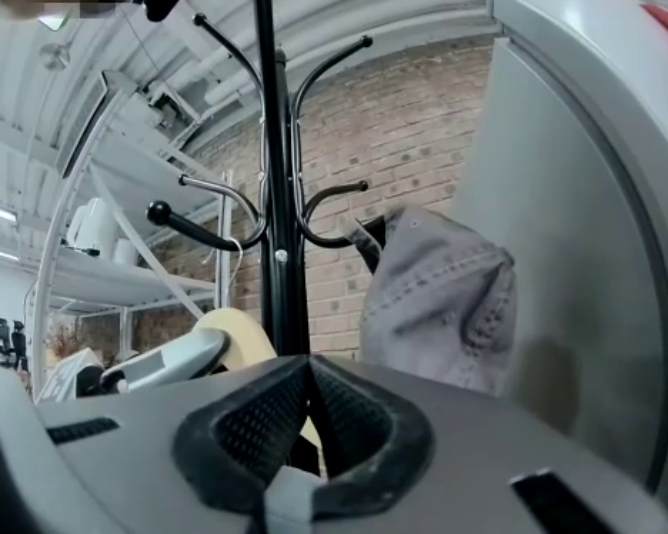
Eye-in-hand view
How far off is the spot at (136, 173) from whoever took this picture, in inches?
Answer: 24.4
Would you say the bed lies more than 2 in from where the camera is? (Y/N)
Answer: Not in view
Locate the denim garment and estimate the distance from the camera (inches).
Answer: (440, 299), 5.0 in
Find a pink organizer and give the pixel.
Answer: Not in view
